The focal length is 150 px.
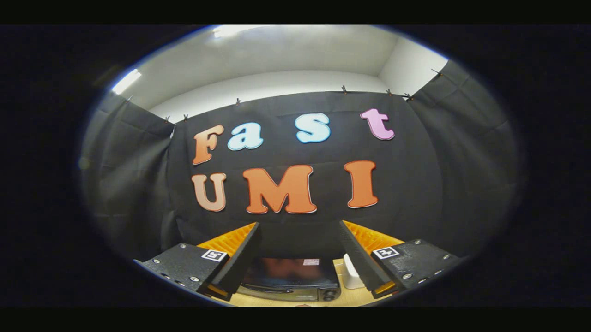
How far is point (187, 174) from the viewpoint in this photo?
88.4cm

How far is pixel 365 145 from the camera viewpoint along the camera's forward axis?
767 millimetres

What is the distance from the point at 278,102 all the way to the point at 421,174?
1.052 meters

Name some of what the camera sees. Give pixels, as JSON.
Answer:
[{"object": "pale wooden tabletop", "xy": [277, 302]}]

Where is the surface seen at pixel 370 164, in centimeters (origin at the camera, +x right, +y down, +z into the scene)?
(37.9, -4.4, 73.8)

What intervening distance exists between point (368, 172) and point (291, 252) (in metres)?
0.629

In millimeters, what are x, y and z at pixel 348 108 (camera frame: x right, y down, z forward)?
(308, -459, 840)

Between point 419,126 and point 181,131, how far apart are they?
1.876 m

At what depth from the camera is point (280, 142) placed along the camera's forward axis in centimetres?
82.4

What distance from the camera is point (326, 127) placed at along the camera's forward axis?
81.1cm

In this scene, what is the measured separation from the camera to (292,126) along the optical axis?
32.99 inches

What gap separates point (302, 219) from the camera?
2.380ft

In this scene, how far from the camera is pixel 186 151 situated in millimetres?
926

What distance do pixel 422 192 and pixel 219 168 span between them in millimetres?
1248

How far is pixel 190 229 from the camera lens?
2.624 ft
